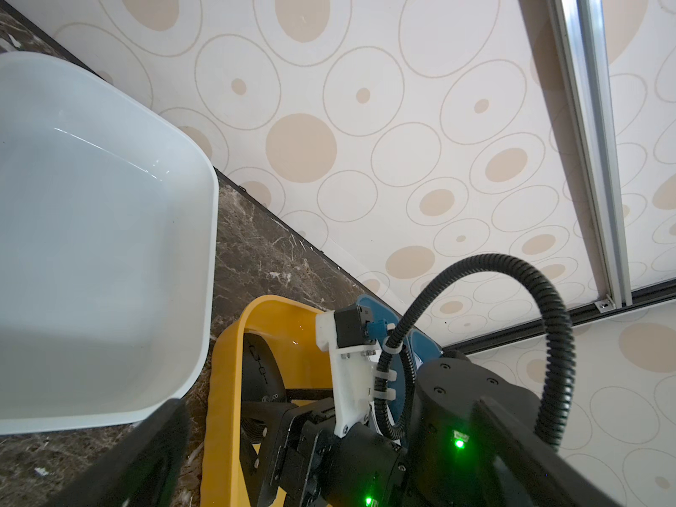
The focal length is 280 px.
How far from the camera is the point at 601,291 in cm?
70.4

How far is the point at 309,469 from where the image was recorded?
19.1 cm

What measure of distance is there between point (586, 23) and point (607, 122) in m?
0.129

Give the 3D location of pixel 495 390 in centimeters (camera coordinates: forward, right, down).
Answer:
(16.2, 8.7, 7.1)

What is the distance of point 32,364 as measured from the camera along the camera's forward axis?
179mm

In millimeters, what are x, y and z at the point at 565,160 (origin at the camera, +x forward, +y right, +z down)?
(447, 346, -132)

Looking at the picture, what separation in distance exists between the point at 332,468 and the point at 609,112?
18.68 inches

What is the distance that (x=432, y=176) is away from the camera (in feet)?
1.522

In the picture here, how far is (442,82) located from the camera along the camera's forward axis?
362 mm

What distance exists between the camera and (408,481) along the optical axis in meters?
0.172

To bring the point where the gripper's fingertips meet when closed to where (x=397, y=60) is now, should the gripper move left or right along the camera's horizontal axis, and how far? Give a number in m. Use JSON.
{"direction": "right", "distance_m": 0.075}

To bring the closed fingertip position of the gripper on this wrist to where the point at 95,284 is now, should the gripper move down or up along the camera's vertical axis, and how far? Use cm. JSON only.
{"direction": "up", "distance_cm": 2.7}

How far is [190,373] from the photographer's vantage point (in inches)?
7.81

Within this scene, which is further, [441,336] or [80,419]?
[441,336]

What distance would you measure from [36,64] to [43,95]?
30 mm

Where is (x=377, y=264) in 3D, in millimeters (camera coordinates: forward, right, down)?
(620, 84, 22)

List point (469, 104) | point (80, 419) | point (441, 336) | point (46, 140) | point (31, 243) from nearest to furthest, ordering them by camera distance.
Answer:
point (80, 419) < point (31, 243) < point (46, 140) < point (469, 104) < point (441, 336)

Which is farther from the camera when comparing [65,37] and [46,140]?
[65,37]

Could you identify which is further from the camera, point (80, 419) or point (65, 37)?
point (65, 37)

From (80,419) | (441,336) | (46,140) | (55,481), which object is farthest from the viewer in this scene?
(441,336)

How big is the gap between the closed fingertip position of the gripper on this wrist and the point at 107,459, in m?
0.060

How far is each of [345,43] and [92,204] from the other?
1.004ft

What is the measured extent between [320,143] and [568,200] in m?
0.437

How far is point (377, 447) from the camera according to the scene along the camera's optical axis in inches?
7.73

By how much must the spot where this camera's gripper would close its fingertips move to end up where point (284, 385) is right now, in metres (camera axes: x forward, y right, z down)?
(0.209, -0.054, 0.083)

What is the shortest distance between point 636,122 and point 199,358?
0.594m

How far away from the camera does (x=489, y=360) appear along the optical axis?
2.756 feet
